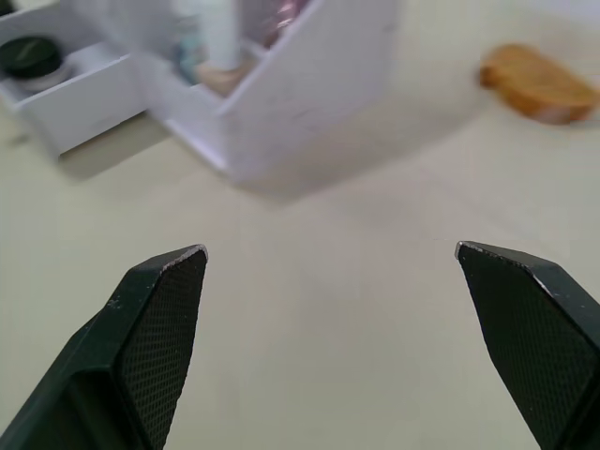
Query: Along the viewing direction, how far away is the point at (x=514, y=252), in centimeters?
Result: Roughly 8.5 centimeters.
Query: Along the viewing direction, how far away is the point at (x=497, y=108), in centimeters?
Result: Roughly 37.6 centimeters.
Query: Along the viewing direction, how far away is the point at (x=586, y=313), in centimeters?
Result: Roughly 6.2 centimeters.
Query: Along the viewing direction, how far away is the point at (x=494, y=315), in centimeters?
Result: Roughly 8.4 centimeters.
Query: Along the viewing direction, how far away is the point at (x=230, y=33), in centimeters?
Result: Roughly 23.4 centimeters.
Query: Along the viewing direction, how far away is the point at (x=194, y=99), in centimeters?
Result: Roughly 27.1 centimeters.
